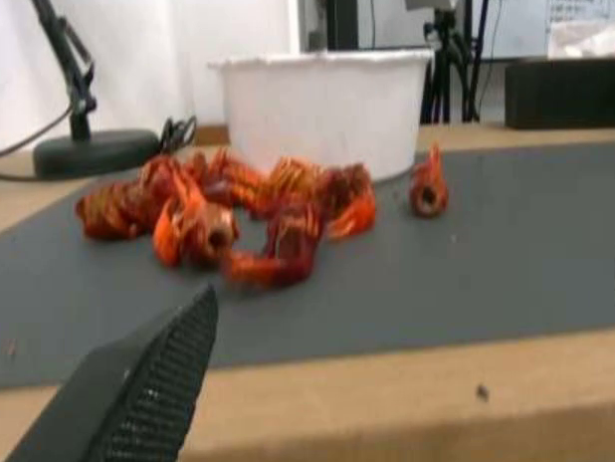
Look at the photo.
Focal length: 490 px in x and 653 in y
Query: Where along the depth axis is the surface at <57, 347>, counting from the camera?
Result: approximately 9.4 in
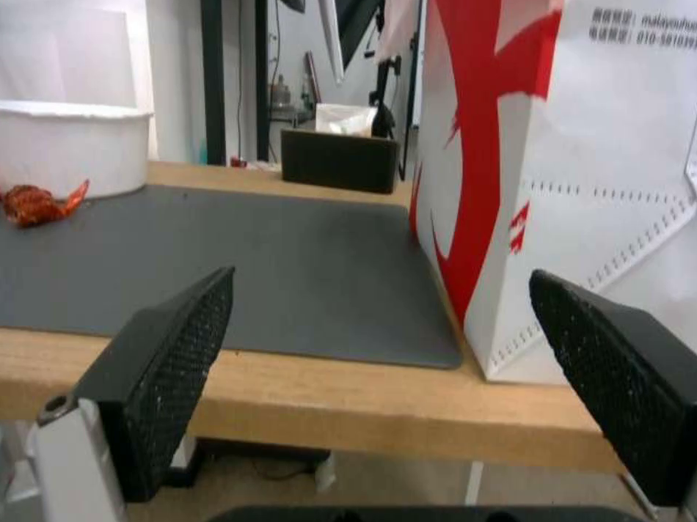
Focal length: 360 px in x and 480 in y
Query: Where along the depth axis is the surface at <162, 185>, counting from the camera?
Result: approximately 23.8 in
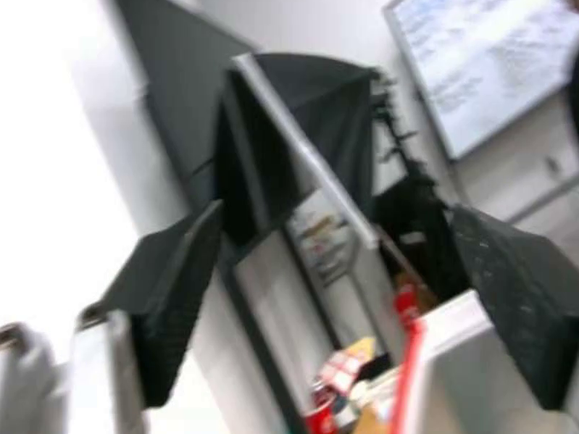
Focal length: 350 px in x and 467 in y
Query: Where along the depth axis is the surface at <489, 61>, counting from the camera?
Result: approximately 79.4 in
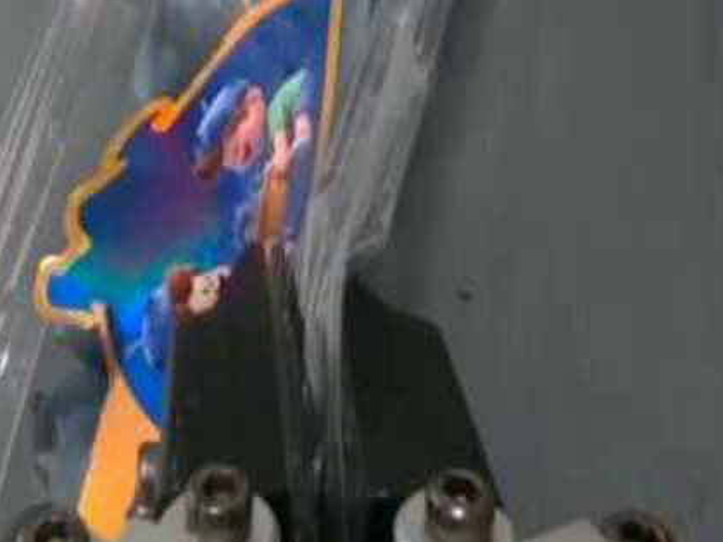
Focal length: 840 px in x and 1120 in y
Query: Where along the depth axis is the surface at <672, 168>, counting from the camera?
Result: approximately 5.4 in
